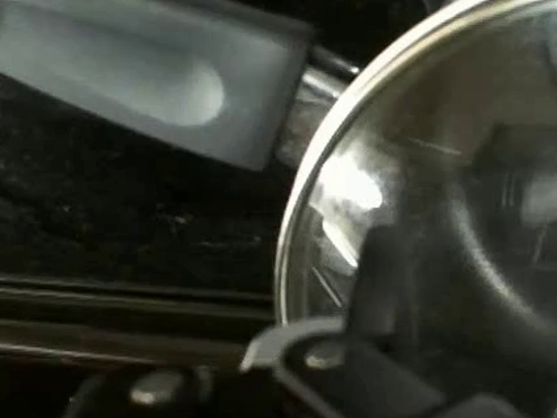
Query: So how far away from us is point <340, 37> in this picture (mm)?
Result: Roughly 300 mm.
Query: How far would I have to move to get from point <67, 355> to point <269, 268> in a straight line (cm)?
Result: Roughly 9.9 cm.
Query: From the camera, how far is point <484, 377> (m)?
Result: Roughly 0.218 m.
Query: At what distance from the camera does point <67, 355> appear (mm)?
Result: Roughly 414 mm.
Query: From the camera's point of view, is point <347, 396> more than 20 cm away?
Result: No.
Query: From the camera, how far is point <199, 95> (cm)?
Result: Roughly 21.2 cm.
